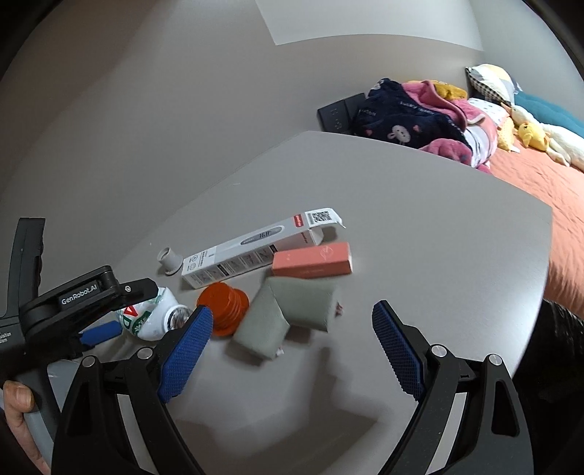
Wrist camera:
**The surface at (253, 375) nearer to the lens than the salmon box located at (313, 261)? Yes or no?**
yes

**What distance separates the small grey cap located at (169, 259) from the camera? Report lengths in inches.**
10.1 in

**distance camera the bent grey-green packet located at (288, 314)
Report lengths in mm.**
143 mm

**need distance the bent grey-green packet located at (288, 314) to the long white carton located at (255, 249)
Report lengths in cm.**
8.0 cm

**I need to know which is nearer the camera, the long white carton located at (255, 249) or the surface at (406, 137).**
the long white carton located at (255, 249)

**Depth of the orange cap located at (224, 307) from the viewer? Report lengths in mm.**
159 mm

